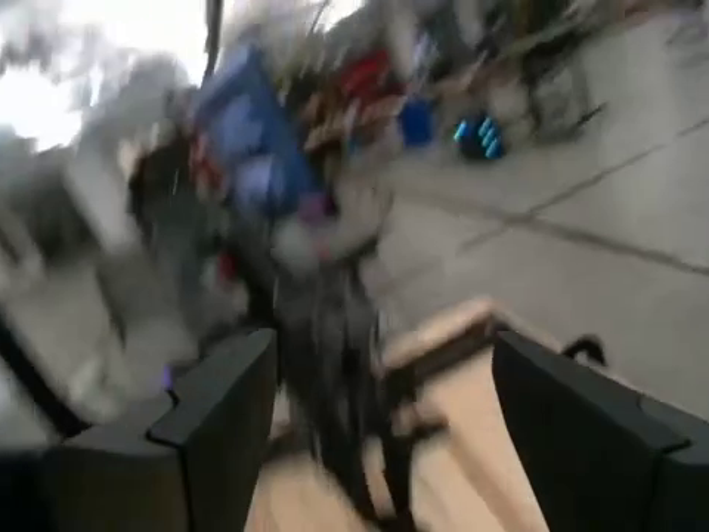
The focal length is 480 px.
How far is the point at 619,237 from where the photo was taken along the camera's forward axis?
312.5 centimetres

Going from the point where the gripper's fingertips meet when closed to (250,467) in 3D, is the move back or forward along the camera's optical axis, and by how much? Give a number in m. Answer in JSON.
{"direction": "back", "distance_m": 0.023}

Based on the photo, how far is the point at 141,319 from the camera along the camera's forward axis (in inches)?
63.03

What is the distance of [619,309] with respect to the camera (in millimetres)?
2570

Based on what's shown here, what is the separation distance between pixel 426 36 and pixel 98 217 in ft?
13.448

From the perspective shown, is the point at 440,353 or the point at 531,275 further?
the point at 531,275

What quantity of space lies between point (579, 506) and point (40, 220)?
209.40 inches

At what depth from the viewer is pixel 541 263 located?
3.288 m

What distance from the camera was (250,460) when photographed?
0.086 metres

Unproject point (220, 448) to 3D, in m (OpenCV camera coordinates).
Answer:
(-0.020, 0.027, 0.070)

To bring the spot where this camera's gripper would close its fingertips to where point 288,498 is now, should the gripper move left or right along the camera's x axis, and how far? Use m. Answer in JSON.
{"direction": "left", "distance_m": 0.112}

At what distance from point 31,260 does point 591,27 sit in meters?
6.766

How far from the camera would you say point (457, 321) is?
1.016 meters

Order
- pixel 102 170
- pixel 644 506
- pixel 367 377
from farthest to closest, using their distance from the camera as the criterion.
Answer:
pixel 102 170
pixel 367 377
pixel 644 506

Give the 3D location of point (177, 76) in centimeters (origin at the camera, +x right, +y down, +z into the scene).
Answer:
(-168.7, -181.2, 454.0)

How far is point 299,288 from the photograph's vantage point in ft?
1.949

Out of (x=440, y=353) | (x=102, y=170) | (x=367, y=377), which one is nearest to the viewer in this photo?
(x=367, y=377)

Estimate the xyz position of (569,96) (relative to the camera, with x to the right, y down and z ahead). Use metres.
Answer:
(2.549, -2.006, 5.753)

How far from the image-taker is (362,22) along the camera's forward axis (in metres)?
5.411

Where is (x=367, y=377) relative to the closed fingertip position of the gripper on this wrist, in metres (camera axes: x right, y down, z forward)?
(0.005, 0.098, 0.395)

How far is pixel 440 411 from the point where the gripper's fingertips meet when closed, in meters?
0.749

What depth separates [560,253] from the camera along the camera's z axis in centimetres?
330.7

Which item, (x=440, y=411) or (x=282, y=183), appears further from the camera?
(x=282, y=183)

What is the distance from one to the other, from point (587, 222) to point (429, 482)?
3252 mm

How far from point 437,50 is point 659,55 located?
108.37 inches

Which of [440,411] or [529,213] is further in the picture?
[529,213]

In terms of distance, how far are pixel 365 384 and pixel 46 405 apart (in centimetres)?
51.3
